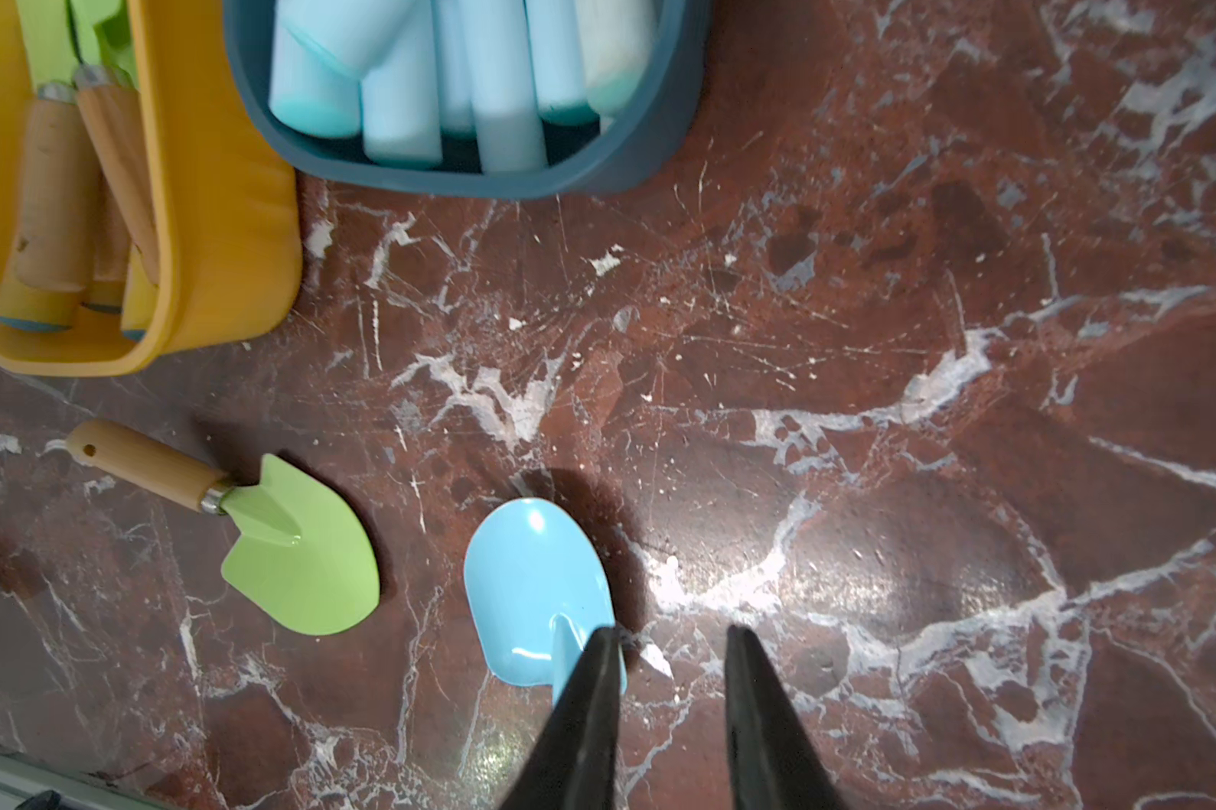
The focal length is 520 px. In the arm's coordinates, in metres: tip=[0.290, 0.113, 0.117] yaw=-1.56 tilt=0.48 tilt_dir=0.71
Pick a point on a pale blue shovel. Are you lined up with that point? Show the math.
Pale blue shovel: pixel (540, 604)
Going straight down, the gripper lands at: (765, 462)
Error right in the image ≈ -0.099 m
Error up in the image ≈ -0.071 m
Image right, in the arm's axes = (cos(yaw), sin(yaw)) = (cos(-1.56), sin(-1.56)) = (0.011, -1.000)
Image up, in the arm's axes = (-sin(yaw), cos(yaw)) = (1.000, 0.011)
Move = error right × image right + error up × image up = -0.099 × (0.011, -1.000) + (-0.071) × (1.000, 0.011) = (-0.072, 0.098) m
New position = tip + move = (0.290, 0.113) + (-0.072, 0.098) = (0.218, 0.211) m
Distance to move = √((-0.072)² + 0.098²) = 0.122 m
Lined up (within 0.02 m)? 0.122 ≥ 0.02, so no
